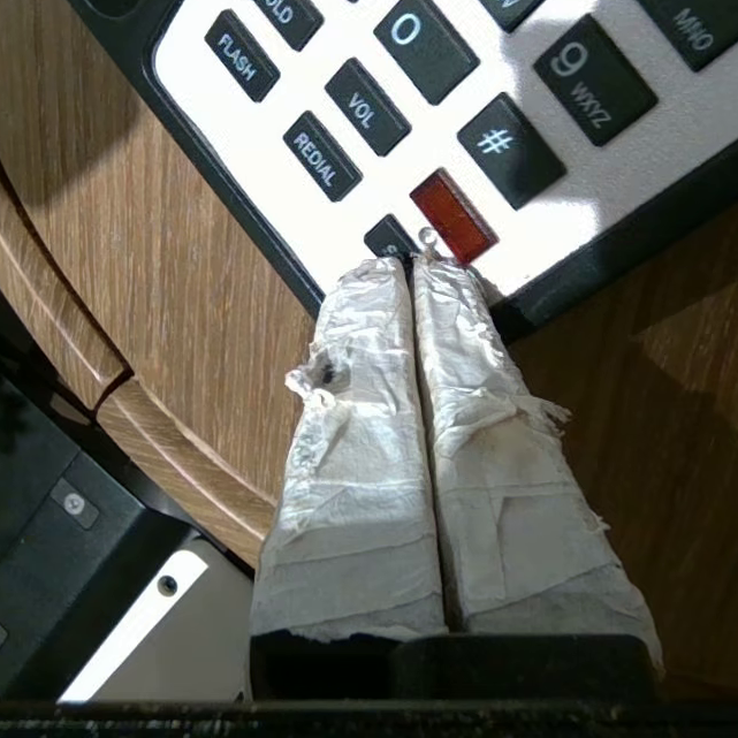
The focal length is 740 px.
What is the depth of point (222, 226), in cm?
18.2
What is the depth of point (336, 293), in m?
0.115
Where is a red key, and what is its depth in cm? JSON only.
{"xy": [453, 217], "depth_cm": 11.8}
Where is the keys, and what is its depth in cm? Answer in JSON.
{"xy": [430, 47], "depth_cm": 10.9}
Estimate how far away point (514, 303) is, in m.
0.119
